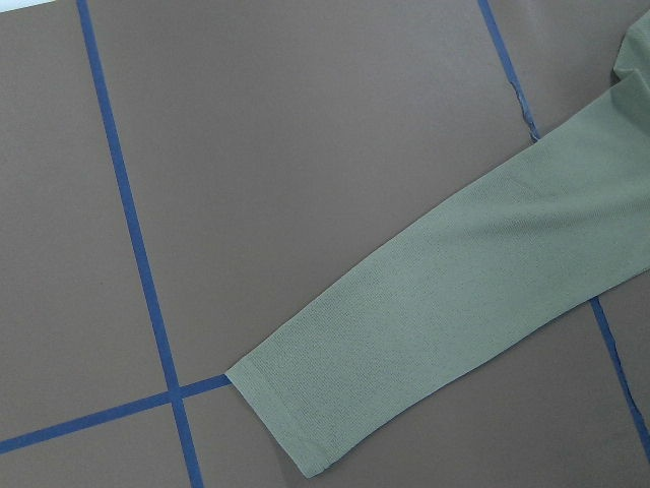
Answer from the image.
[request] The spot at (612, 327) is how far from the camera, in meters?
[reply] 0.452 m
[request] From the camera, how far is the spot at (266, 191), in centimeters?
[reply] 44.5 cm
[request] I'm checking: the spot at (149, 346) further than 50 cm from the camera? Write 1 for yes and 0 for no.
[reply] 0
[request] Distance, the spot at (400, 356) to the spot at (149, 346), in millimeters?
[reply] 223 mm
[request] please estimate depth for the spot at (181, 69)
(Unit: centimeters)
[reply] 45.8 cm
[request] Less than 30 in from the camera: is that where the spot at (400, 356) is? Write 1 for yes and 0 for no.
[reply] 1
